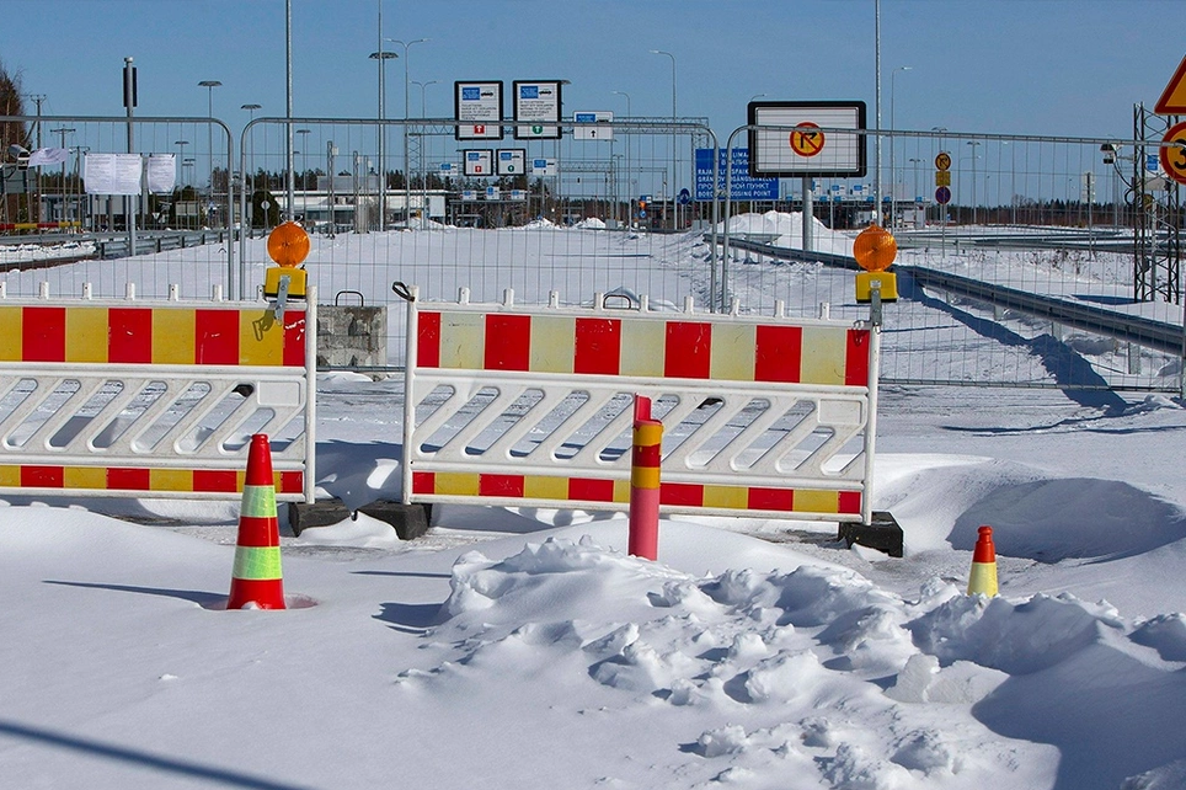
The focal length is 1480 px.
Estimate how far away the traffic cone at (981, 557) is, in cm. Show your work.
Endpoints: (989, 525), (979, 595)
True size ≈ 28.2 cm
Size in the image = sqrt((989 - 979)^2 + (595 - 525)^2) = 71 px
Depth = focal length * true size / size in the image = 1480 * 28.2 / 71 = 587.8 cm
